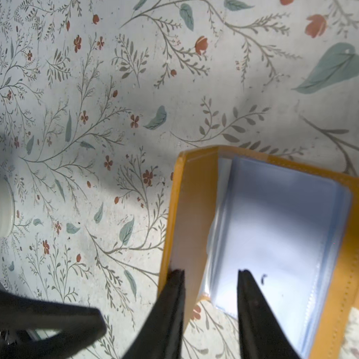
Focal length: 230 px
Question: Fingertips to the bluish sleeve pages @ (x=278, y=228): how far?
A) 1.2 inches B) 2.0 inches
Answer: B)

